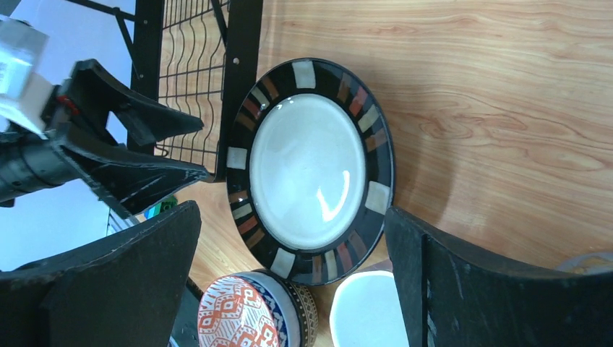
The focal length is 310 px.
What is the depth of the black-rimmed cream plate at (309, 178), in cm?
29.6
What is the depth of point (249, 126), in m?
0.37
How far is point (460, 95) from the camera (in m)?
0.27
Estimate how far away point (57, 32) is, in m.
0.63
